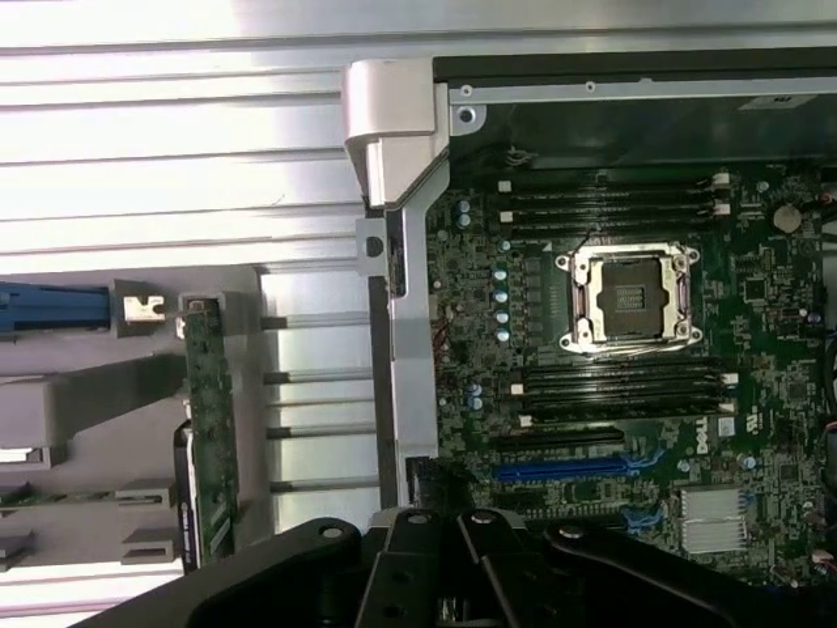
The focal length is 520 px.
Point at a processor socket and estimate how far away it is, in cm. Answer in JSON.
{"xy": [629, 287], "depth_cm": 35.5}
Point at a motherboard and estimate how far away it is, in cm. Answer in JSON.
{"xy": [629, 327], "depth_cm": 35.5}
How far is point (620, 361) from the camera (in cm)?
35.7
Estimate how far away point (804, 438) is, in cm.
36.4
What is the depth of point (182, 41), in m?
0.363
